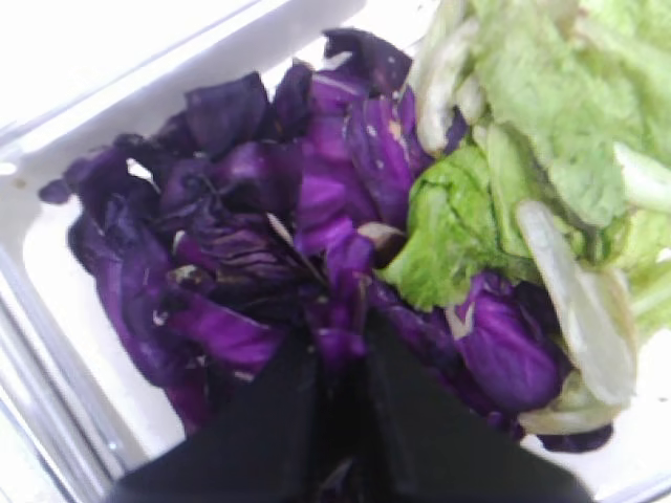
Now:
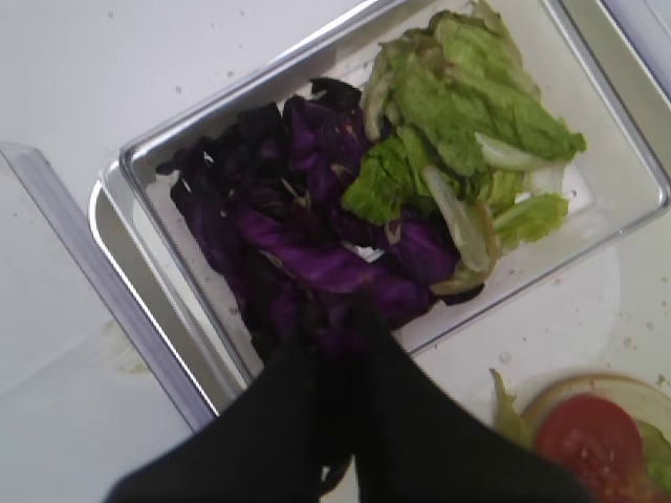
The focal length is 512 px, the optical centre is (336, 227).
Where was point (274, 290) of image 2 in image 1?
hidden
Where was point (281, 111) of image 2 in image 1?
[270, 90]
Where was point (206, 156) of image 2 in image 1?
[132, 167]
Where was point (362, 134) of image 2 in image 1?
[413, 139]
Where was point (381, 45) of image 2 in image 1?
out of view
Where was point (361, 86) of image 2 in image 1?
[411, 47]
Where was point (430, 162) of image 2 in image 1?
[532, 196]
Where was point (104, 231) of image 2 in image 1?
out of view
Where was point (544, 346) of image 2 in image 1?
out of view
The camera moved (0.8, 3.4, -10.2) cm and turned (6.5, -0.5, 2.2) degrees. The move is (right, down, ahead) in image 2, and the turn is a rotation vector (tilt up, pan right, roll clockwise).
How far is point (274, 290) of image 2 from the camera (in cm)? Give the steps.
Same point in image 1: hidden, so can't triangulate
Depth ≈ 23.2 cm
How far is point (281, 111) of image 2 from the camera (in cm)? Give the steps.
Same point in image 1: (270, 90)
Lens distortion: small
Corrected for the turn = (270, 90) rotated by (-6.5, 0.5, -2.2) degrees = (272, 153)
Shift in y = 153 - 111 = 42 px
Pixels from centre = 153 - 227 = -74 px
Depth = (focal length · move down - pixels from centre · move ahead) / shift = (512 · 3.4 - (-74) · (-10.2)) / 42 = (1740.8 - 754.8) / 42 = 986 / 42 = 23.5 cm
